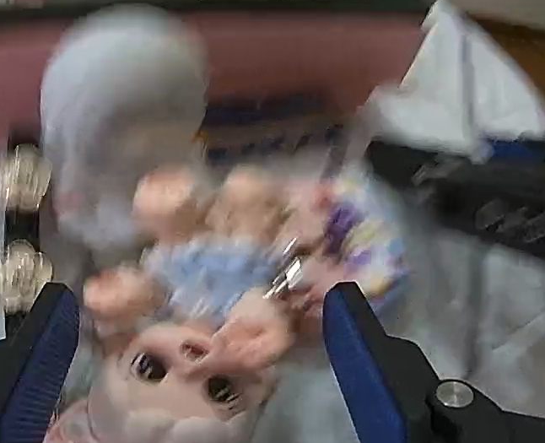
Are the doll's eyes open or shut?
The doll's eyes are open.
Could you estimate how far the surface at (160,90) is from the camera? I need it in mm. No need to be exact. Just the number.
124
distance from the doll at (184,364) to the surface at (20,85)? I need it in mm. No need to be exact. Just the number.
105
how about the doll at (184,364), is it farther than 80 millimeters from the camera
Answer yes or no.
Yes
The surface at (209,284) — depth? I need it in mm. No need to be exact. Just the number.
109
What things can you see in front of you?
A doll, a blurry whitish rounded object, a multicolored item, pale fabric and a black object.
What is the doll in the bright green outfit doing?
The doll's outfit is light blue, not green; it's just lying there.
